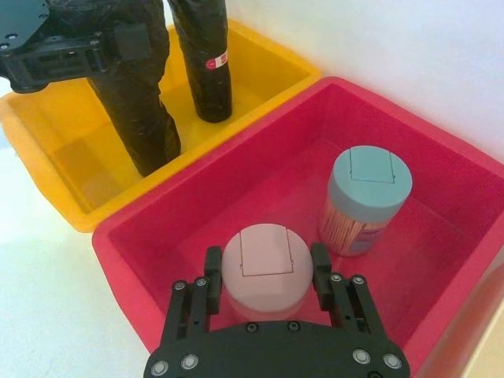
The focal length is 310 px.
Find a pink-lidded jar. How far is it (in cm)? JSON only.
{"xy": [265, 277], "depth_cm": 15.4}
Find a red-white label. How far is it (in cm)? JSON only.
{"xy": [213, 61], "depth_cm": 27.6}
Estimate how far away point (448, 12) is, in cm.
20.4
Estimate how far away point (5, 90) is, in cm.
37.7
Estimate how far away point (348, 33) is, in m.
0.263
